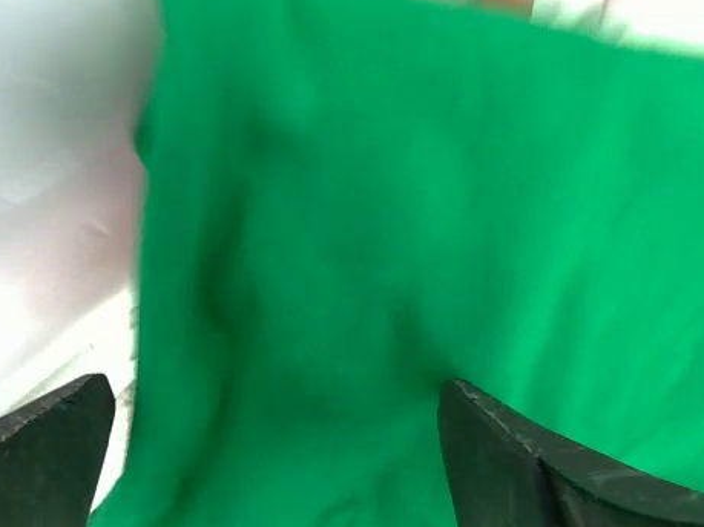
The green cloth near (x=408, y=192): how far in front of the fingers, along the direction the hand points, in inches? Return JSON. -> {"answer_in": 2.2}
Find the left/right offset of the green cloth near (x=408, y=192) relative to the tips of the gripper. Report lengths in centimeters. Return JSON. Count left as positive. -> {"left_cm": -3.7}
